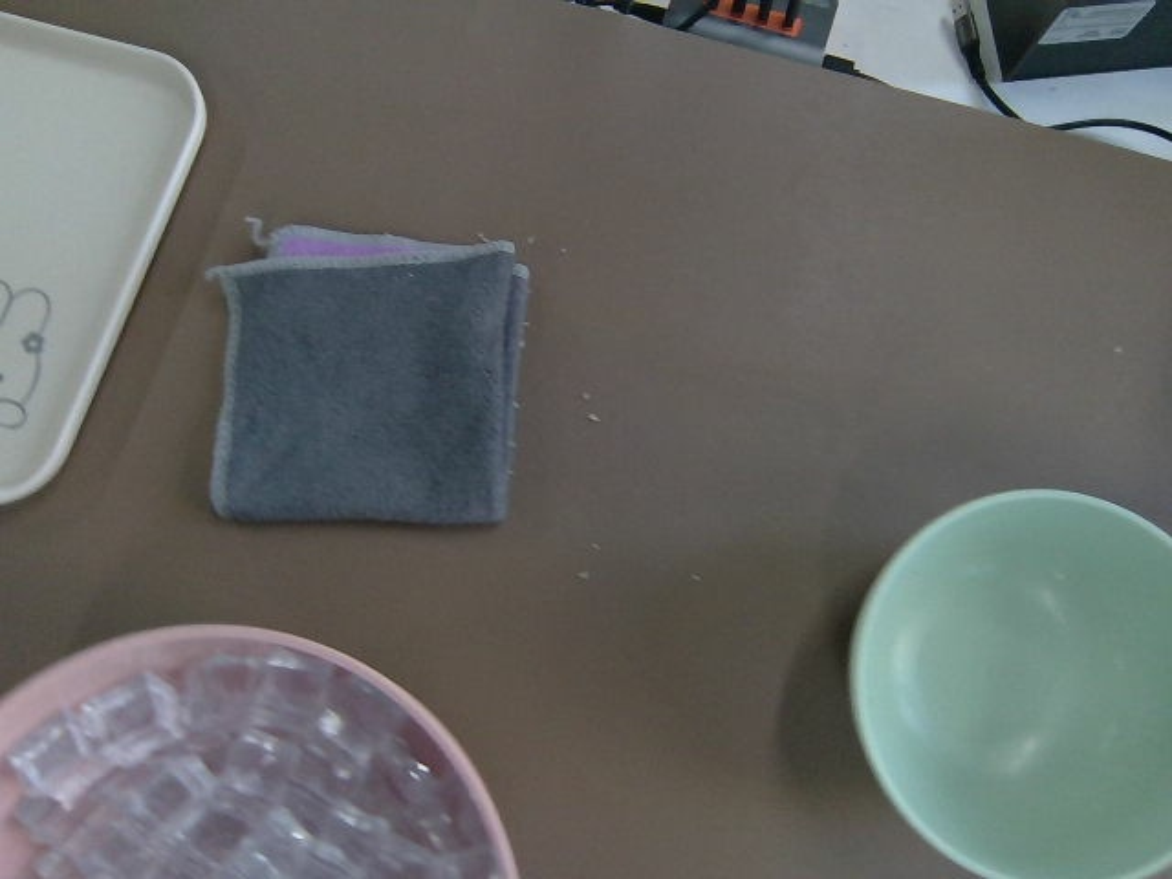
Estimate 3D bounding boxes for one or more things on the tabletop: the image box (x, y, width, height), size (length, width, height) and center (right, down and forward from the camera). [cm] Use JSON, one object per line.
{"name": "gray cloth", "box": [209, 242, 318, 282], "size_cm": [12.9, 11.9, 1.7], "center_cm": [-9.2, -2.4, 36.1]}

